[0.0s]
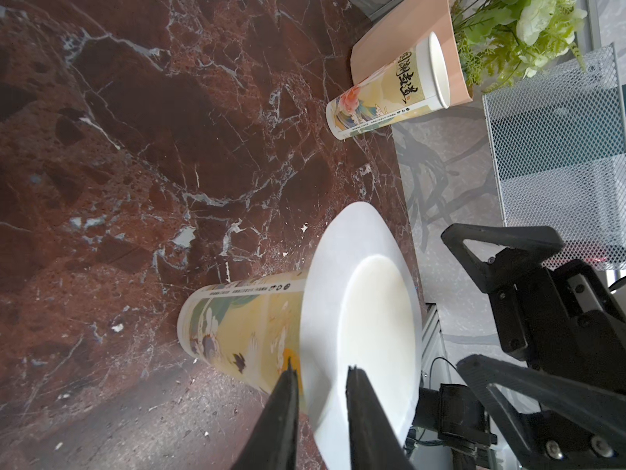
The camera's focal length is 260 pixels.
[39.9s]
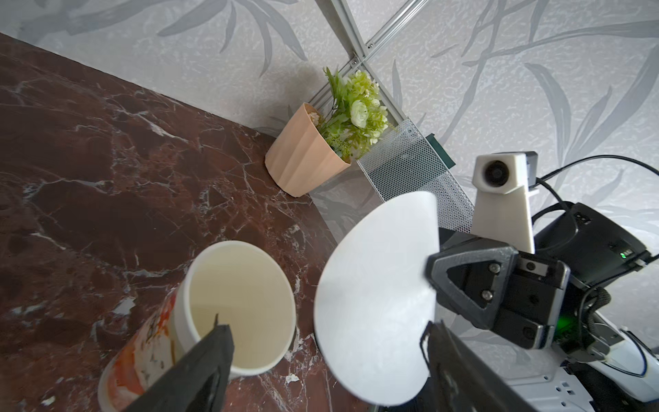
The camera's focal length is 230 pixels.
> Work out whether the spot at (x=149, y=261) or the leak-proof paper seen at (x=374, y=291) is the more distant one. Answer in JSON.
{"value": "spot at (x=149, y=261)"}
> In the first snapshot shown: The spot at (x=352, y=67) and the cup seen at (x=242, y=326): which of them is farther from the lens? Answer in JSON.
{"value": "spot at (x=352, y=67)"}
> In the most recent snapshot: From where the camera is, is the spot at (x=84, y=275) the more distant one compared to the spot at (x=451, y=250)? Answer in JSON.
{"value": true}
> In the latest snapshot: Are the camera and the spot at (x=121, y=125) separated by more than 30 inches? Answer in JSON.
{"value": false}
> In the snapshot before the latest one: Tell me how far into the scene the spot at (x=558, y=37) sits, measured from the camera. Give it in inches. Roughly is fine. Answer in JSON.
{"value_in": 15}
